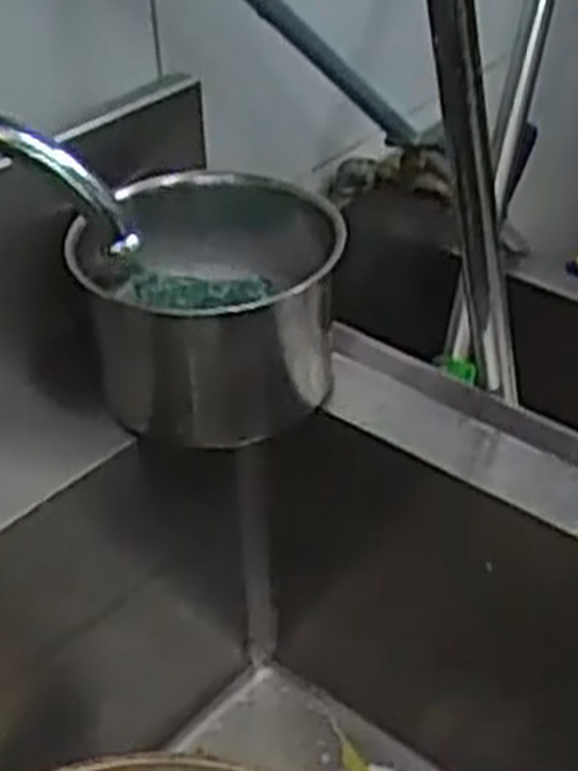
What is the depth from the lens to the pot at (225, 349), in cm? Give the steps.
Opposite edges: (63, 247), (346, 247)
Actual span across the line of sight ≈ 19.1 cm
Span in the image = 346 - 63 = 283 px
Focal length ≈ 1220 px
Distance = focal length × actual span / span in the image = 1220 × 19.1 / 283 = 82.3 cm
